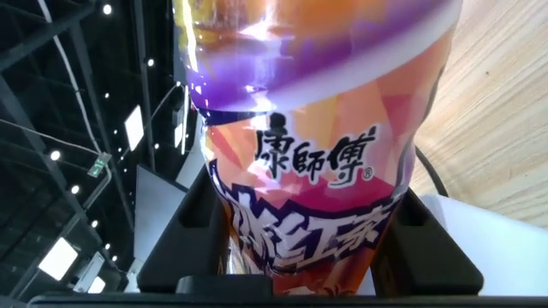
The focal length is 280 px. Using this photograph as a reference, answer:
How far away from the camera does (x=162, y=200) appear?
0.73 meters

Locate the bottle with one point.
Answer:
(317,145)

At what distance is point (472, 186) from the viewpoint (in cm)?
19.2
